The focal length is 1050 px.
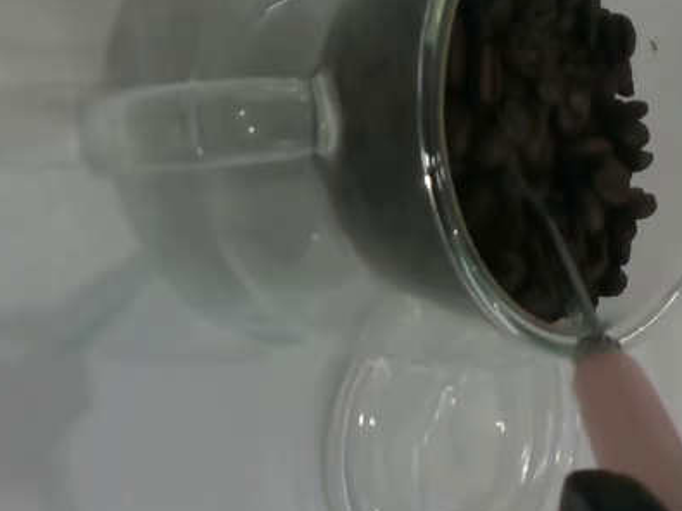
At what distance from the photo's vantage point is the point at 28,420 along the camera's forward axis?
0.21 meters

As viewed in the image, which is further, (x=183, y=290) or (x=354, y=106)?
(x=183, y=290)

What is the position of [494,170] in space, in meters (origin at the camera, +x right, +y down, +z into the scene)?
(0.027, -0.015, 0.187)

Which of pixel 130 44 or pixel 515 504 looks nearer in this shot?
pixel 130 44

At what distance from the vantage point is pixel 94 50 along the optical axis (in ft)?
0.73

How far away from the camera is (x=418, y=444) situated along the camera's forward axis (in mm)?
285

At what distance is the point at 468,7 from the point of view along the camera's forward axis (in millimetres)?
182

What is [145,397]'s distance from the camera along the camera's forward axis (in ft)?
0.75

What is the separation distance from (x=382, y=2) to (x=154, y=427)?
0.10 m

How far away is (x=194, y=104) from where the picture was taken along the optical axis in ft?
0.77

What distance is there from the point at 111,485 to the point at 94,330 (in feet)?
0.11

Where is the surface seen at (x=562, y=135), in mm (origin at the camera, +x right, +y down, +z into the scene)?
(40, -22, 199)

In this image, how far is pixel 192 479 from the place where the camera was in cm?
23.8

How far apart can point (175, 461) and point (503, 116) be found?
0.352ft

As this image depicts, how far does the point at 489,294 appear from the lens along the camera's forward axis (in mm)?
180

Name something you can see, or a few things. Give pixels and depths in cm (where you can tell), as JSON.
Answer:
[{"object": "coffee cup", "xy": [259, 178], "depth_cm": 24.9}, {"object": "cup lid", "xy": [432, 473], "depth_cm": 28.8}, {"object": "coffee beans", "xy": [553, 111], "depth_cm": 19.7}, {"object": "pink spoon", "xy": [639, 422]}]

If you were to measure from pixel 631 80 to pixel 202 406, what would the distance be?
11.5cm

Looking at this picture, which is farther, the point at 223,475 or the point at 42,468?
the point at 223,475
